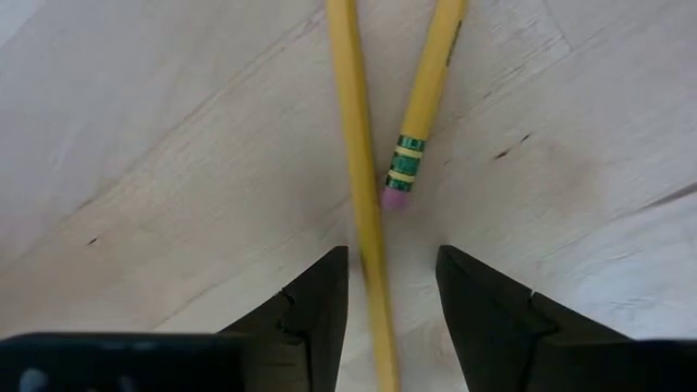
The spot at (286,43) is at a depth of 9.0 cm.
distance from the spot at (452,98) to the spot at (286,43) is roughly 4.5 cm
In camera coordinates, the spot at (571,72) has a depth of 8.4 cm.
Relative to the camera, the spot at (515,25) sits at a depth of 8.2 cm.
The spot at (452,98) sits 8.9 cm from the camera.
From where the picture was taken, the spot at (114,63) is about 9.7 cm away.
distance from the spot at (571,72) to the spot at (114,63) is roughly 12.0 cm
